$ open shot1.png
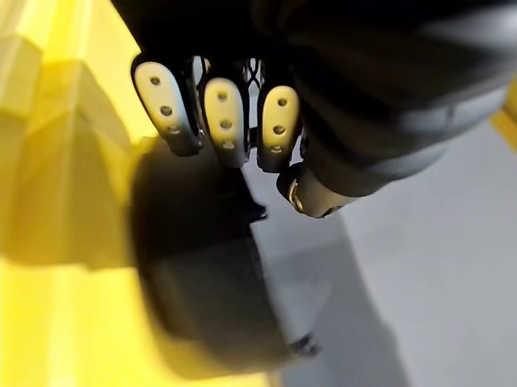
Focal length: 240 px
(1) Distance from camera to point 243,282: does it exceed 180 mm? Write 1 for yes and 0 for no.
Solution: 0
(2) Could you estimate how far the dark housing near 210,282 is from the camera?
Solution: Approximately 136 mm.
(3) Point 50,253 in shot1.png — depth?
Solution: It's 88 mm away.
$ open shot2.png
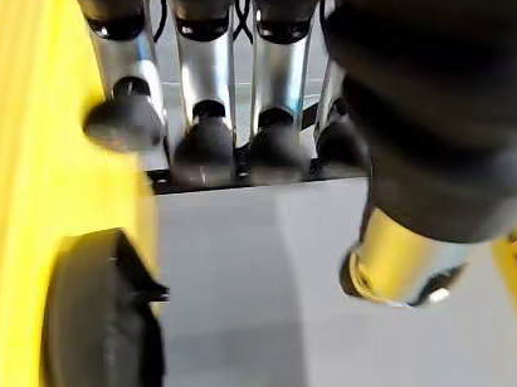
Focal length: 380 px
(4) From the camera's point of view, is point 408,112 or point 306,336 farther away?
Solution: Point 306,336, by depth.
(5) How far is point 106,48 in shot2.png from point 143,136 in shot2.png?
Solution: They're about 29 mm apart.
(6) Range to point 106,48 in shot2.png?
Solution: Roughly 123 mm.
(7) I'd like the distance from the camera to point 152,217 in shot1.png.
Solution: That's 146 mm.
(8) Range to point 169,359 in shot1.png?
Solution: Its depth is about 141 mm.
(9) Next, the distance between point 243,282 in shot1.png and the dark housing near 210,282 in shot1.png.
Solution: About 19 mm apart.
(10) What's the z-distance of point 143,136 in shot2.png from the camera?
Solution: It's 134 mm away.
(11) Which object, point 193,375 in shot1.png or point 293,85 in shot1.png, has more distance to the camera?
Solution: Point 193,375 in shot1.png is the farther one.
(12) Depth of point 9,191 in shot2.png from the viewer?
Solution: About 204 mm.
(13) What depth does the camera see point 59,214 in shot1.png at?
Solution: Close to 94 mm.
